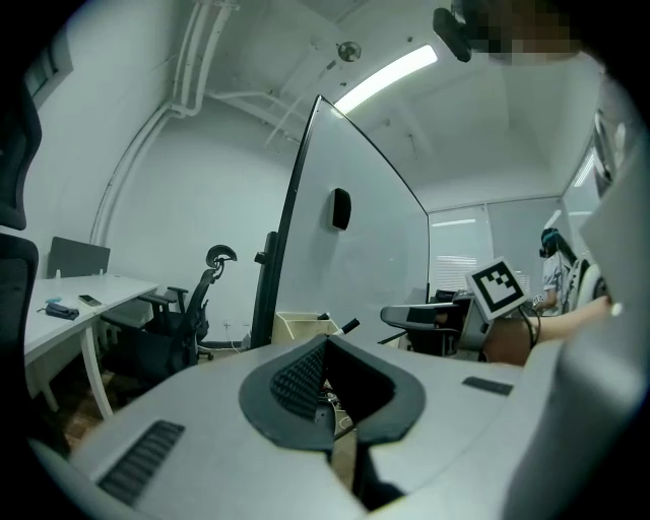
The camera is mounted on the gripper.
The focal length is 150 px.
- Which object lies further away from the lens, the whiteboard marker at (349, 326) or pixel (462, 221)?
- pixel (462, 221)
- Ranking pixel (364, 192) and pixel (453, 201) by distance from the camera, which comes out farther?
- pixel (453, 201)
- How far away does pixel (240, 158) sit from the point where this was shot (inches)? Roughly is fine.
- ~70 inches
